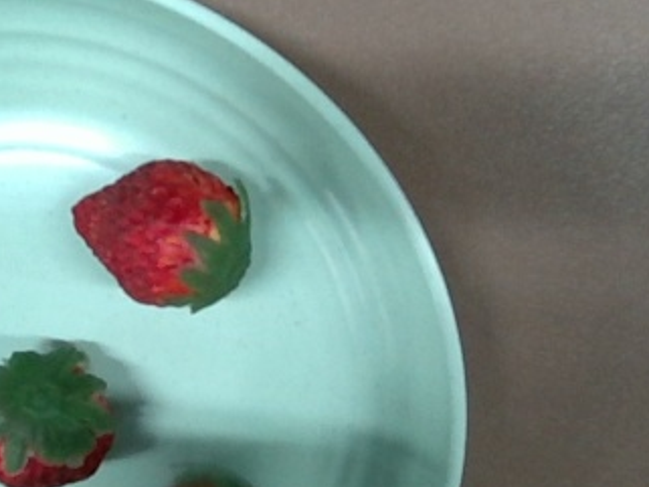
- please estimate depth for the surface at <526, 263>
A. 0.19 m B. 0.12 m
- A. 0.19 m
- Guess how far the surface at <510, 132> is from the lens.
A. 0.41 m B. 0.27 m C. 0.18 m
- C. 0.18 m
- Distance of the surface at <609, 310> from the lens?
A. 0.19 m B. 0.33 m
- A. 0.19 m
- please estimate depth for the surface at <118, 172>
A. 0.17 m B. 0.26 m
- A. 0.17 m
- How far away does the surface at <5, 457> sit from the point where this was shot?
A. 0.16 m B. 0.46 m C. 0.32 m D. 0.23 m
- A. 0.16 m
- How far does the camera sit from the surface at <150, 271>?
A. 0.30 m B. 1.17 m C. 0.15 m D. 0.60 m
- C. 0.15 m
